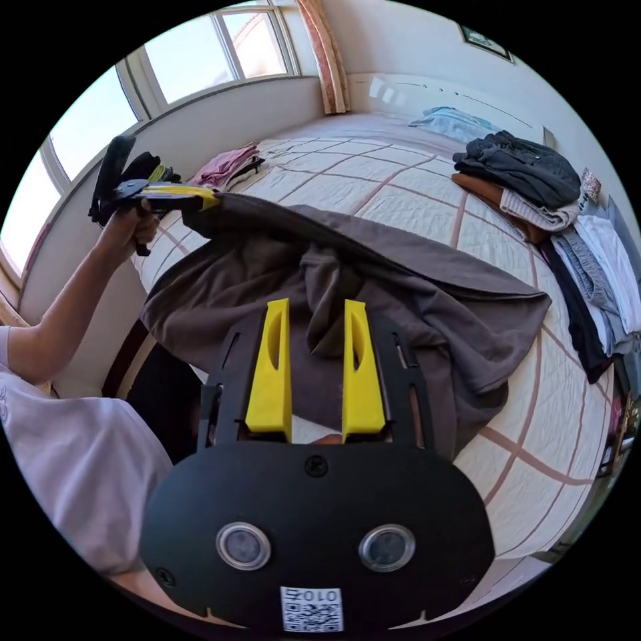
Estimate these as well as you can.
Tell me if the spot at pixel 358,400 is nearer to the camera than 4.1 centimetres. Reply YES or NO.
NO

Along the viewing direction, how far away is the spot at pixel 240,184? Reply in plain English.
Its depth is about 47.6 centimetres.

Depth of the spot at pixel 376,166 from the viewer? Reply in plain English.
The depth is 40.6 centimetres.

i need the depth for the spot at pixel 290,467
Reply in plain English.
Looks like 4.4 centimetres.

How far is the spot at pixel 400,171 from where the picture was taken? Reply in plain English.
Estimated at 38.5 centimetres.

